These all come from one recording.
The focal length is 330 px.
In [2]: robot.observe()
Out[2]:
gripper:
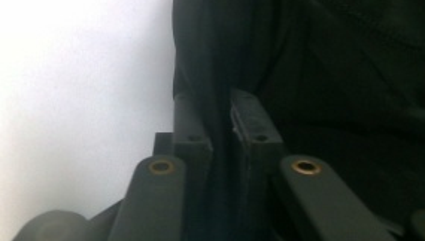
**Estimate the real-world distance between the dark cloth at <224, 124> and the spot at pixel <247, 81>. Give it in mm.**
35 mm

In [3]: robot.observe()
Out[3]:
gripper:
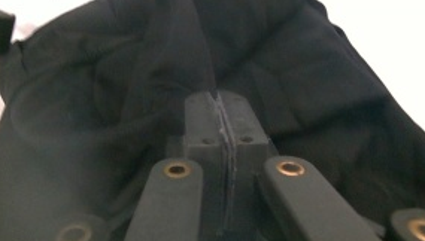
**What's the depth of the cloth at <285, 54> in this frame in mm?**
177 mm

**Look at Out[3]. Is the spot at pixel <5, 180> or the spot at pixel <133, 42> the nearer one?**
The spot at pixel <5, 180>

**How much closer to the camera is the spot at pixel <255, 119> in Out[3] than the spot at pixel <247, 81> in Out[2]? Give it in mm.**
27 mm

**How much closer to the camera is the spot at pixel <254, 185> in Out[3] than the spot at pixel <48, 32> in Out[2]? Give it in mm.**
54 mm

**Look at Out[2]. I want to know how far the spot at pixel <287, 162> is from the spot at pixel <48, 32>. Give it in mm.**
125 mm

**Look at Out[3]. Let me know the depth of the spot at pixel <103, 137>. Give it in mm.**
162 mm

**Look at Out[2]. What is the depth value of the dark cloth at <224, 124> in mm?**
93 mm

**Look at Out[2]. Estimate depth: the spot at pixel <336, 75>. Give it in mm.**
127 mm

